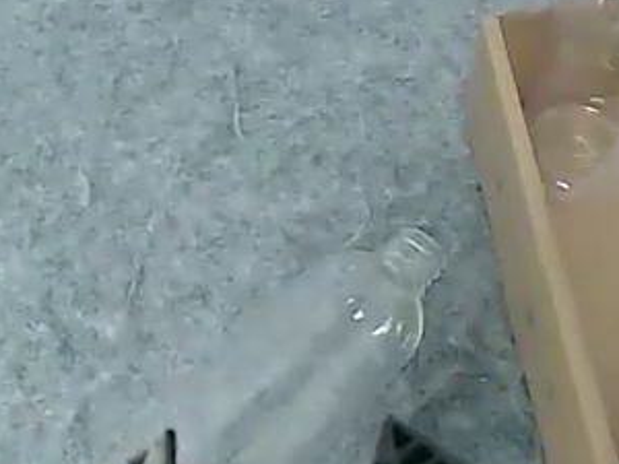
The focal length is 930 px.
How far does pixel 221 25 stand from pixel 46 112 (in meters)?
0.07

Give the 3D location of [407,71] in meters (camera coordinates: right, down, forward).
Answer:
(0.032, -0.053, 0.318)

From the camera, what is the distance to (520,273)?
261 millimetres

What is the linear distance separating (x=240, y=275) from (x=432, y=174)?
0.07 m

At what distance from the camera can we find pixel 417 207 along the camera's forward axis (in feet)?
0.97

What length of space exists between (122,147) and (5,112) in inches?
1.74

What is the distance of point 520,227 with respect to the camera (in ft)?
0.84

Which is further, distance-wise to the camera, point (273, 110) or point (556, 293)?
point (273, 110)

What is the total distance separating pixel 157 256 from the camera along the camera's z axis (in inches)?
11.59

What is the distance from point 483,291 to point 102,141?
13.5cm

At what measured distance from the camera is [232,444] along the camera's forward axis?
0.27 metres

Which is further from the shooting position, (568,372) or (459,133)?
(459,133)

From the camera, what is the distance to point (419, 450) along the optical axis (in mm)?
122

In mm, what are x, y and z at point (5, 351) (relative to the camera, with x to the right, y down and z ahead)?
(-95, 37, 284)

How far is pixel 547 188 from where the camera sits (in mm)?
298

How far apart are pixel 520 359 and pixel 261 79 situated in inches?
5.02

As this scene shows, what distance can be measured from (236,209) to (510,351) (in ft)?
0.32

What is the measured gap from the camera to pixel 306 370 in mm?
277

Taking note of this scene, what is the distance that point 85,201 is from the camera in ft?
1.00

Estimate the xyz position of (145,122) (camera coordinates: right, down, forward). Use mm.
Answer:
(-55, -36, 315)
